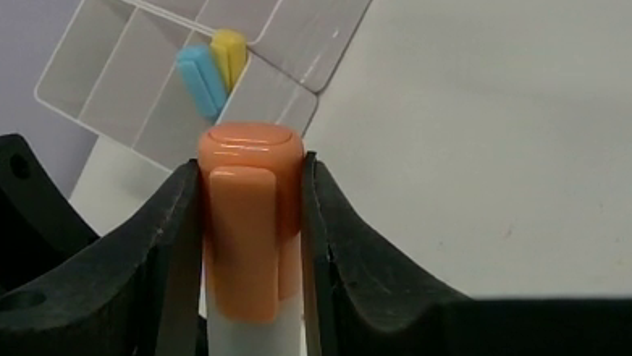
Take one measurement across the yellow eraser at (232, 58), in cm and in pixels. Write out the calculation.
Physical size: about 3.2 cm
Opposite edges: (223, 29), (238, 76)
Size in pixels = sqrt((238 - 223)^2 + (76 - 29)^2) = 49 px
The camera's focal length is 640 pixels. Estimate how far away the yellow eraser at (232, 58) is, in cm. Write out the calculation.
Distance = focal length * physical size / size in pixels = 640 * 3.2 / 49 = 41.8 cm
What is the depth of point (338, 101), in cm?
44.2
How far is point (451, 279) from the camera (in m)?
0.325
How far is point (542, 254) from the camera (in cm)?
29.7
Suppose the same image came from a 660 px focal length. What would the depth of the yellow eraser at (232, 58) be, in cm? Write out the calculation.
Distance = focal length * physical size / size in pixels = 660 * 3.2 / 49 = 43.1 cm
